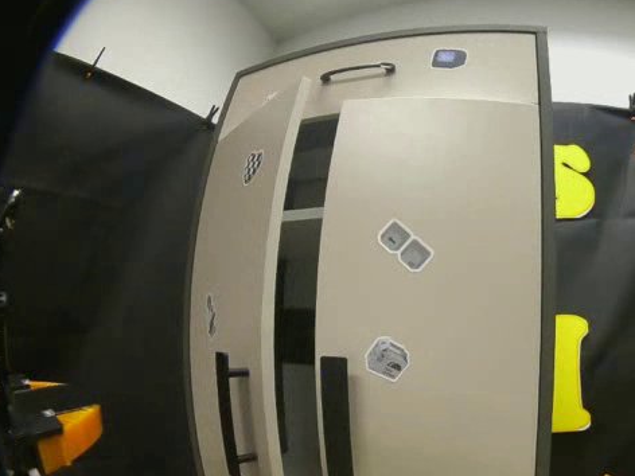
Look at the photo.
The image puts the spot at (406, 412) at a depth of 0.37 metres.
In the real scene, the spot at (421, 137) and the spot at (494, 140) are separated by 0.08 metres, point to point.
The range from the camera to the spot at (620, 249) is 0.75 metres.
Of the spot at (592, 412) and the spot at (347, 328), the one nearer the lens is the spot at (347, 328).
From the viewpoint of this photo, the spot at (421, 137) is 0.46 metres away.
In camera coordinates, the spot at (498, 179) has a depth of 0.41 metres.
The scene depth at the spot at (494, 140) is 0.42 metres.
